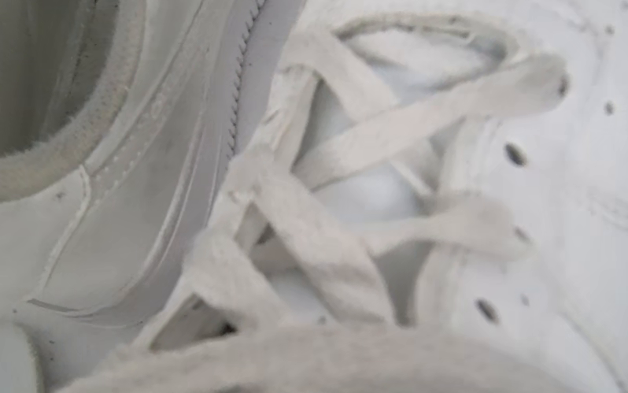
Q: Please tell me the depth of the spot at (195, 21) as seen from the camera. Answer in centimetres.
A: Approximately 15.6 centimetres.
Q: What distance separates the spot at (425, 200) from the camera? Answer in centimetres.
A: Approximately 8.5 centimetres.
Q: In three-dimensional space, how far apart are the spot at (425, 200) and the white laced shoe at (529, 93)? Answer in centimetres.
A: Approximately 2.5 centimetres.
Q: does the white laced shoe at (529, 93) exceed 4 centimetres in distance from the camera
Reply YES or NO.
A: YES.
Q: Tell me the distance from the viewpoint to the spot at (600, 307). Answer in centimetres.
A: Approximately 8.6 centimetres.
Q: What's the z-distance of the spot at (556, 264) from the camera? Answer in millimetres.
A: Approximately 84 millimetres.
